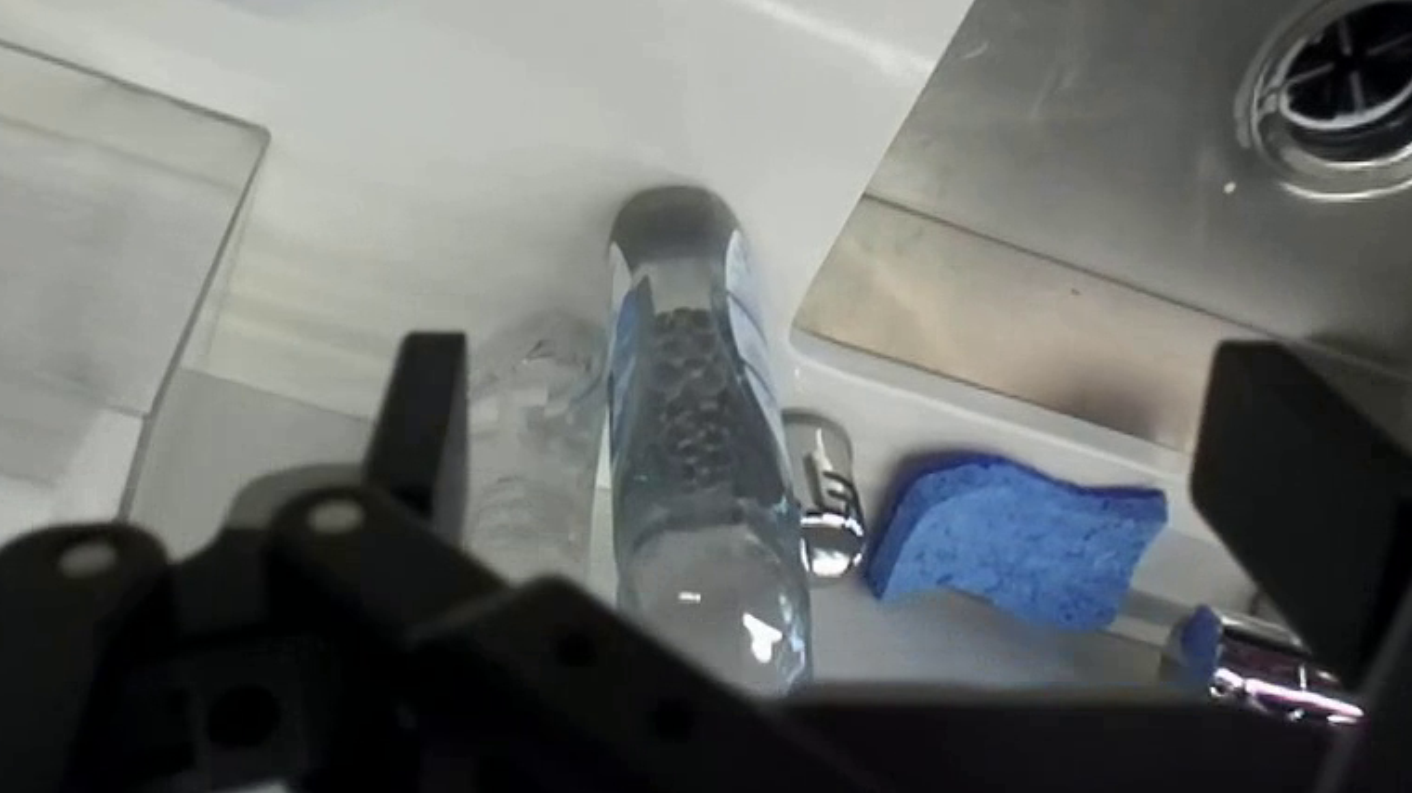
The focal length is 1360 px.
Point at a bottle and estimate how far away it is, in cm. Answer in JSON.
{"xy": [705, 507], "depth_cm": 35.8}
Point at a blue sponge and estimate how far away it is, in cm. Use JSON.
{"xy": [1009, 535], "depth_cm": 55.5}
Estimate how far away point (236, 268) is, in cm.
50.9
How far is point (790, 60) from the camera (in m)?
0.463
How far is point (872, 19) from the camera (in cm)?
45.4
